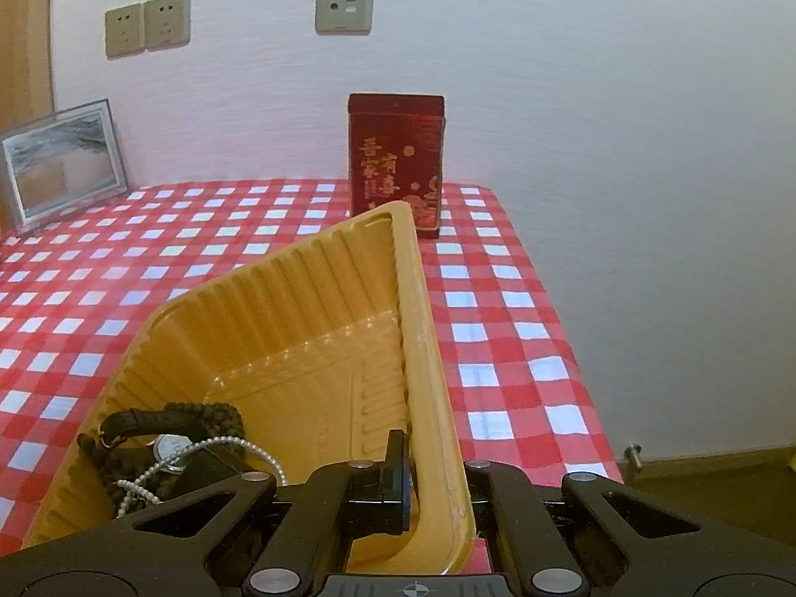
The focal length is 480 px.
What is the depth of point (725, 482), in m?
1.159
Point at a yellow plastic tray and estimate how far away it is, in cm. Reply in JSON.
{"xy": [318, 338], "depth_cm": 30.2}
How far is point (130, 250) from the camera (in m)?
0.516
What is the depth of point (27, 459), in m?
0.246
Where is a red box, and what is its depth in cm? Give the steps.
Location: (396, 132)
Edges: (349, 164), (441, 166)
Apparent span = √((441 − 349)² + (166 − 164)²) = 92 px
True span ≈ 10.0 cm
Distance from the camera = focal length × true span / apparent span = 480 × 10.0 / 92 = 52.2 cm
